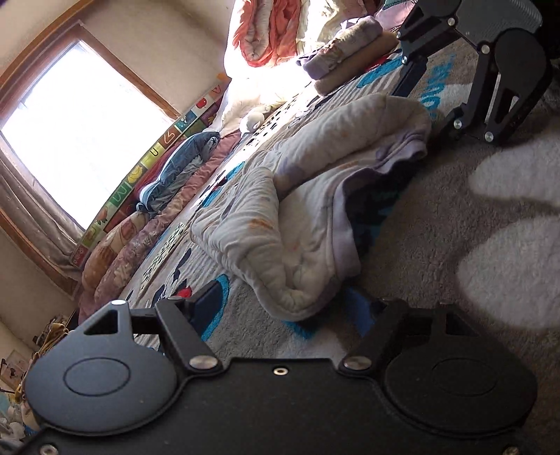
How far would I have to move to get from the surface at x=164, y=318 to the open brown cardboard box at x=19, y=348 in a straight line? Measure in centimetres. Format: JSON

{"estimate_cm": null}

How far back from the lens is the surface at x=118, y=289? Measure in centimetres. Format: JSON

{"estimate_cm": 111.1}

Find the depth of the cream padded garment at x=308, y=196. Measure in centimetres. Format: JSON

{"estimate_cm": 18.5}

What's the z-distance of the grey plush blanket at x=437, y=227 from the camera? Measure in centimetres. Format: JSON

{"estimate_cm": 11.4}

farther from camera: the surface at x=227, y=169 or the surface at x=72, y=126? Format: JSON

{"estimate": "surface at x=72, y=126"}

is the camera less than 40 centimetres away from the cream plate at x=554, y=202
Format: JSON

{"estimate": null}

